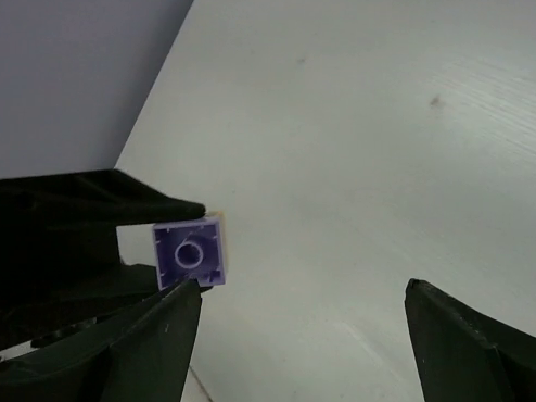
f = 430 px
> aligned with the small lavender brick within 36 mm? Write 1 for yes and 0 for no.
0
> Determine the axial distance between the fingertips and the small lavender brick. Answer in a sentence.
Moving straight along its axis, the tool tip reaches the level of the small lavender brick after 45 mm.
